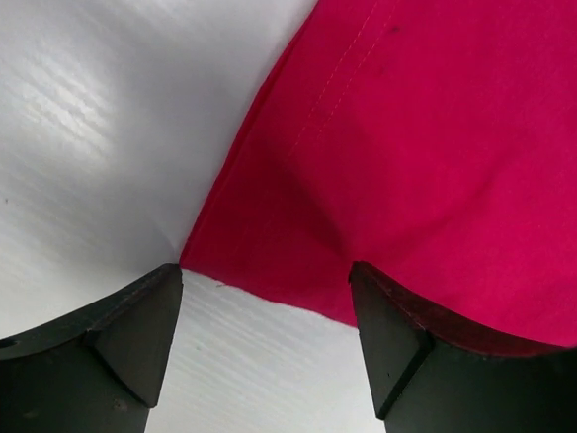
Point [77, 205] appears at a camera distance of 5.1 inches.
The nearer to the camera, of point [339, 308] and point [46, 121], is point [46, 121].
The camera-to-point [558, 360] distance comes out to 1.7 inches.
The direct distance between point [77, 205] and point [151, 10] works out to 2.6 inches.
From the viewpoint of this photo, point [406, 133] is 5.4 inches away.
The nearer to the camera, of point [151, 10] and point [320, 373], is point [151, 10].
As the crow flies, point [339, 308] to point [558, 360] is 5.0 inches.
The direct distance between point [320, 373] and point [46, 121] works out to 6.0 inches.
